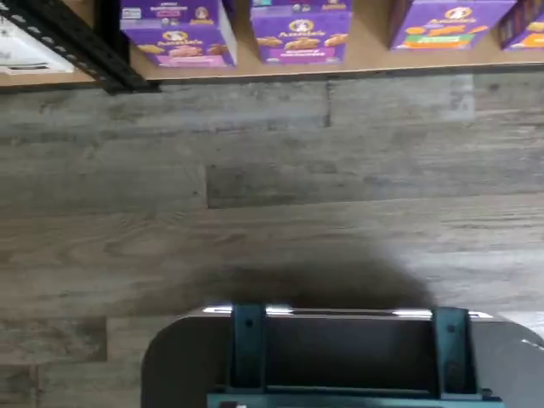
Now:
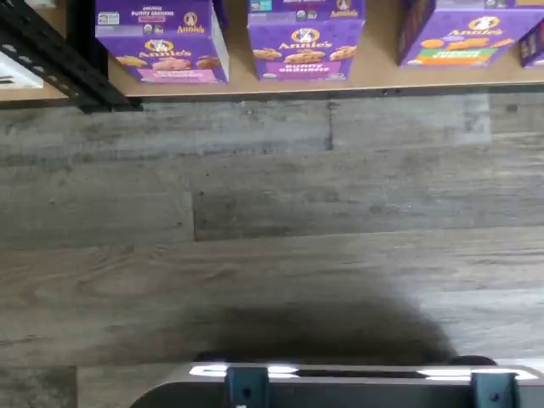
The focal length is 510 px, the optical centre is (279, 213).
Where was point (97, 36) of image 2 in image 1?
[122, 28]
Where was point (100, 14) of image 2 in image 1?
[124, 10]
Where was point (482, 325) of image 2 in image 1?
[463, 283]
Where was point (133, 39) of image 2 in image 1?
[152, 30]
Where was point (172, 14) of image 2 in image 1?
[186, 8]
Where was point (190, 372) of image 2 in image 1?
[203, 311]
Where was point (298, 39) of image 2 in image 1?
[295, 29]
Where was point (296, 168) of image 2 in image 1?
[297, 143]
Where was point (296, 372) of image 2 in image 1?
[291, 312]
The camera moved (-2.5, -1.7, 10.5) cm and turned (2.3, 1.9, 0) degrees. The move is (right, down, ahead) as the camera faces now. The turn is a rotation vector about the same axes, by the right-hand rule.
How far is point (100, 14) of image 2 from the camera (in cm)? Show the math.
In image 1: (124, 10)
Lens distortion: small
Corrected for the turn = (124, 10) rotated by (-2.3, -1.9, 0) degrees = (108, 31)
Shift in y = 31 − 14 = 17 px
Pixels from centre = 31 − 213 = -182 px
Depth = (focal length × move down − pixels from centre × move ahead) / shift = (510 × (-1.7) − (-182) × 10.5) / 17 = (-867 − (-1911)) / 17 = 1044 / 17 = 61.4 cm
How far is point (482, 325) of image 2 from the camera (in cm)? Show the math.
In image 1: (463, 283)
Lens distortion: small
Corrected for the turn = (463, 283) rotated by (-2.3, -1.9, 0) degrees = (445, 303)
Shift in x = 445 − 482 = -37 px
Pixels from centre = 445 − 279 = 166 px
Depth = (focal length × move right − pixels from centre × move ahead) / shift = (510 × (-2.5) − 166 × 10.5) / (-37) = (-1275 − 1743) / (-37) = -3018 / (-37) = 81.6 cm
